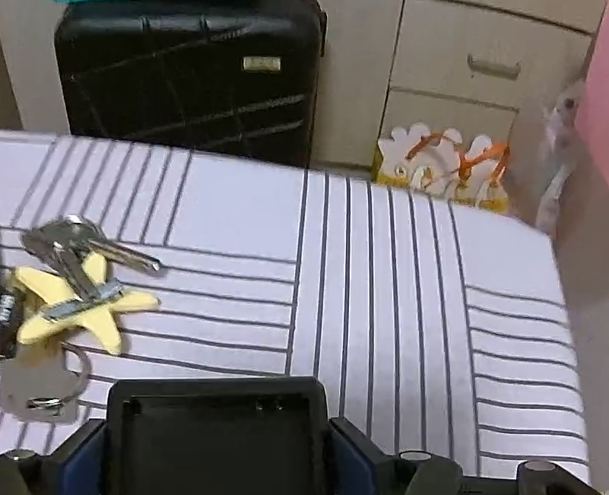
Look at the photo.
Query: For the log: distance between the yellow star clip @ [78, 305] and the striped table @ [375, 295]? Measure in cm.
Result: My estimate is 11.7 cm.
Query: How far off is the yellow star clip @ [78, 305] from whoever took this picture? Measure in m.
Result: The yellow star clip @ [78, 305] sits about 0.191 m away.
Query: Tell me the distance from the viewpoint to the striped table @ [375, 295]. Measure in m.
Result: About 0.232 m from the camera.
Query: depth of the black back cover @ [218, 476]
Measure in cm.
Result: The black back cover @ [218, 476] sits about 12.0 cm away.
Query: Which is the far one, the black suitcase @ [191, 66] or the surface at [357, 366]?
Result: The black suitcase @ [191, 66].
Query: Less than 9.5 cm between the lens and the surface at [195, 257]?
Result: no
